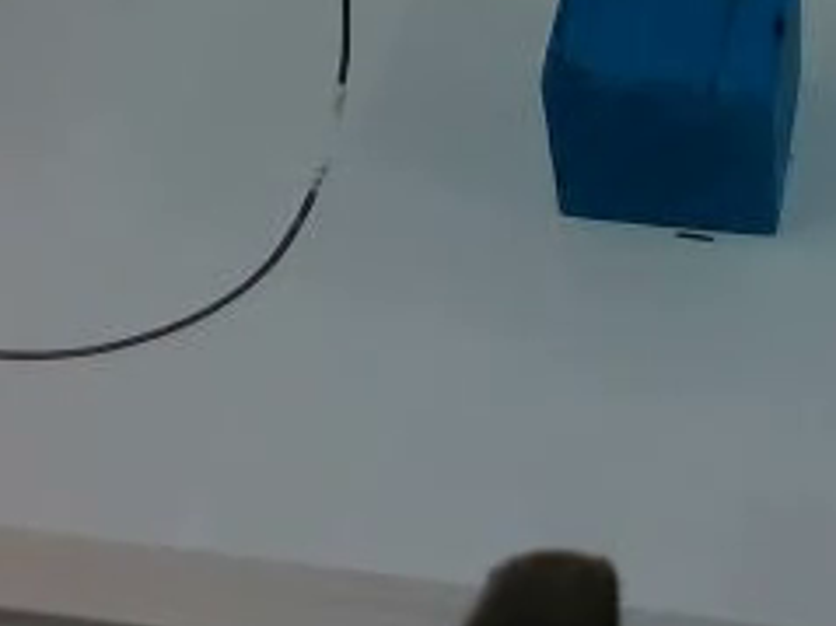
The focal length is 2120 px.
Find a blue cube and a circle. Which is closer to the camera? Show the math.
Blue cube: pixel (680, 71), depth ≈ 43.5 cm
Circle: pixel (50, 103), depth ≈ 50.5 cm
Compare the depths: 43.5 < 50.5
Answer: blue cube
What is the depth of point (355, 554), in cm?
42.4
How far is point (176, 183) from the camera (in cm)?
48.7
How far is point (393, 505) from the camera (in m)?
0.431
